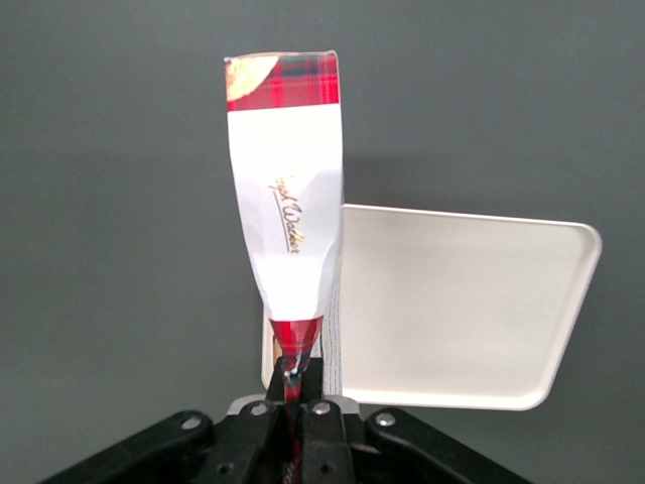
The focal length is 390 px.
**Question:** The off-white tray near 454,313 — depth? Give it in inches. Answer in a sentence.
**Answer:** In camera coordinates, the off-white tray near 454,313 has a depth of 16.8 in.

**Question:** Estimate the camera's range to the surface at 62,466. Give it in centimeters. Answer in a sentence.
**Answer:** The surface at 62,466 has a depth from the camera of 47.4 cm.

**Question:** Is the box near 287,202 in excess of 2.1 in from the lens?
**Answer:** Yes

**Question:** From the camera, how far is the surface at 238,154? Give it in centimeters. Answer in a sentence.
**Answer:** The surface at 238,154 lies at roughly 11.7 cm from the camera.

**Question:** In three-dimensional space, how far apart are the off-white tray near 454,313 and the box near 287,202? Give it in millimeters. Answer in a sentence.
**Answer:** Between the off-white tray near 454,313 and the box near 287,202, the distance is 353 mm.

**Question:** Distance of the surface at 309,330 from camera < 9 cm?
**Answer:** No

